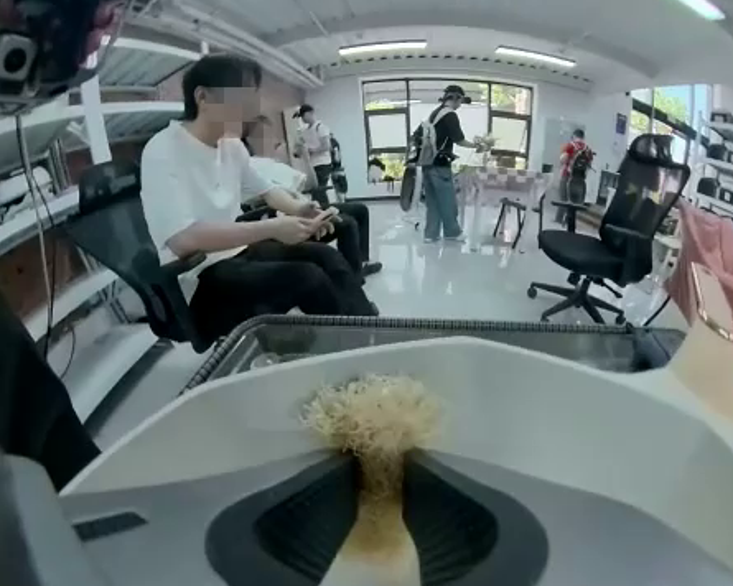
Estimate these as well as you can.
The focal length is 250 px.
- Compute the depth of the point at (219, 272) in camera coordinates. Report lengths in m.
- 0.76 meters
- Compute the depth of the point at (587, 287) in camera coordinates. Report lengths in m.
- 1.16 meters
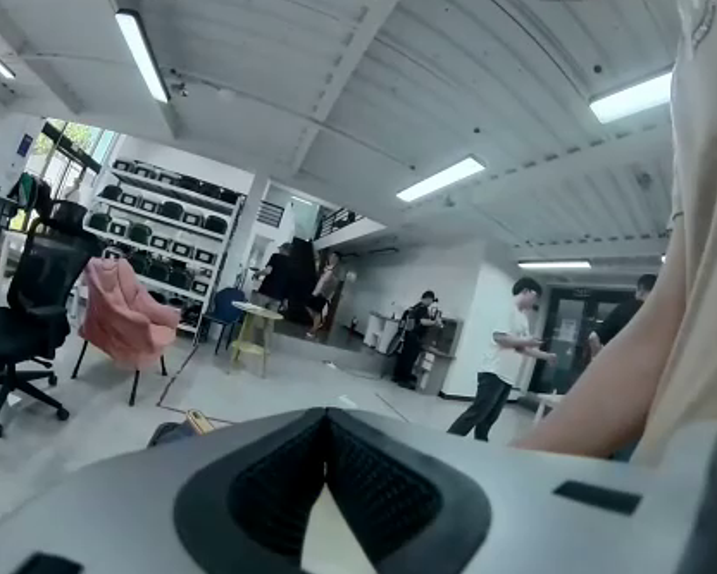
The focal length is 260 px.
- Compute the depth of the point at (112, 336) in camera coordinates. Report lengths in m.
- 1.23 meters
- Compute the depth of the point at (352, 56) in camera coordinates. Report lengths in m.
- 1.48 meters
